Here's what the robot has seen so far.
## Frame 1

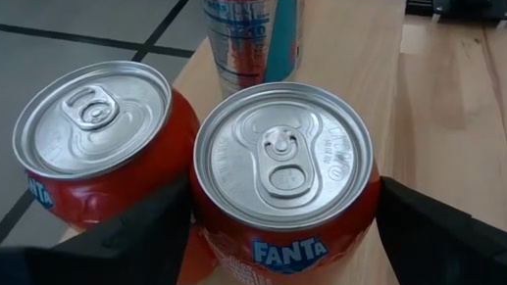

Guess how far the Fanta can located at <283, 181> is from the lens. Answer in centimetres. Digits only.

8.9

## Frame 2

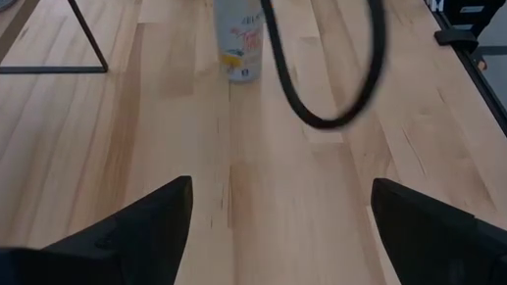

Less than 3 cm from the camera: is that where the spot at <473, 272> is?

no

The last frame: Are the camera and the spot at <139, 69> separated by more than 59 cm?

no

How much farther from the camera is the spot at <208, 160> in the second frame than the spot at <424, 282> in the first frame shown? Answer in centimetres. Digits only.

27.9

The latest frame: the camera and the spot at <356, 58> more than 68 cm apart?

no

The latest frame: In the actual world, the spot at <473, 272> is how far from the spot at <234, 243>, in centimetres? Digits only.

26.1

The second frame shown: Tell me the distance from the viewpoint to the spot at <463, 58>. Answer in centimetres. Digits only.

44.8

